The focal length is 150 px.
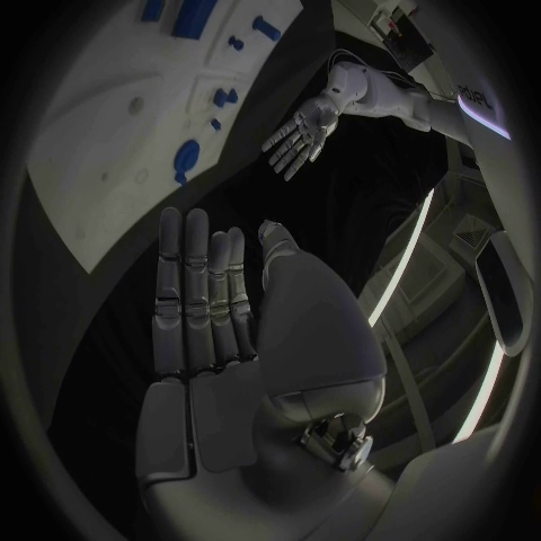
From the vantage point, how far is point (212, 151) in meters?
0.337

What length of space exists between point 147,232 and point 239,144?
364 millimetres

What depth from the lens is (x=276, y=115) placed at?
19.12 inches

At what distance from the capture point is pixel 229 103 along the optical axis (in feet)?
0.778

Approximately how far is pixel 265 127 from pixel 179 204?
406 millimetres

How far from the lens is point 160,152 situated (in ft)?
0.596

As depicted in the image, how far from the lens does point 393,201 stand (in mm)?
969

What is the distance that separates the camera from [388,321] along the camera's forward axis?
172.4 centimetres

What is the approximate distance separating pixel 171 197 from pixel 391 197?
144.9cm

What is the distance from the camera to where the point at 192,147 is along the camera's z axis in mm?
242

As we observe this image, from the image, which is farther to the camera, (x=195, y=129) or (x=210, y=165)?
(x=210, y=165)

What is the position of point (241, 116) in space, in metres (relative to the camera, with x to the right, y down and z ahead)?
(-0.065, -0.320, 0.318)

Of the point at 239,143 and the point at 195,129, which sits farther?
the point at 239,143

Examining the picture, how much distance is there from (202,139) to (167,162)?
9.0 centimetres

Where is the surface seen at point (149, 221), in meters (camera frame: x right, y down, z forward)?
(-0.276, -0.092, 0.290)

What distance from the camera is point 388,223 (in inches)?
40.66

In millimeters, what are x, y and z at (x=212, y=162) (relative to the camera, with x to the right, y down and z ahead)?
(-158, -251, 388)

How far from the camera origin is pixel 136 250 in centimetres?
30.8

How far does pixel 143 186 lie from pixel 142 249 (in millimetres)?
201

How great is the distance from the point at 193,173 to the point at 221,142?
9.9 centimetres
